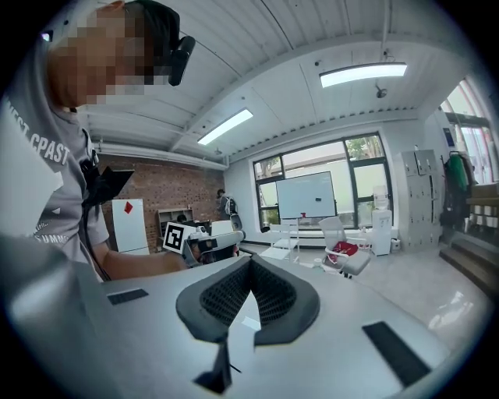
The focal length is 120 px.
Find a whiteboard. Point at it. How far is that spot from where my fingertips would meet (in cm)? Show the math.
Where the fingertips would meet: pixel (242, 255), depth ≈ 10.7 cm
Whiteboard: pixel (309, 194), depth ≈ 224.4 cm
Forward = object depth - fingertip depth = 224.4 - 10.7 = 213.7 cm
Right of the fingertips ≈ 121.2 cm
Down from the fingertips ≈ -16.0 cm
Straight-line distance = sqrt(forward^2 + right^2 + down^2) = sqrt(213.7^2 + 121.2^2 + (-16.0)^2) = 246.2 cm
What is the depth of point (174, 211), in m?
2.518
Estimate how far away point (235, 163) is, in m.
3.816
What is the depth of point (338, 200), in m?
2.380
